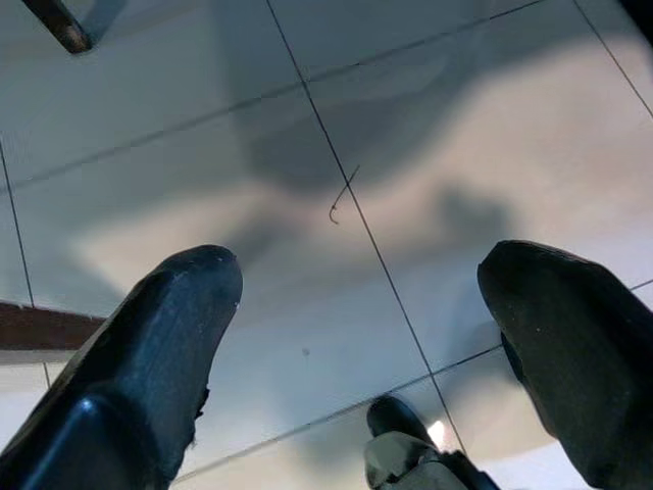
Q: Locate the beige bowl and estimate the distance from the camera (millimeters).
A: Not in frame.
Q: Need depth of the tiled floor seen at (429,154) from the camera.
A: 791 mm.
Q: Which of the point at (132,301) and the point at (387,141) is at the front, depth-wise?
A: The point at (132,301).
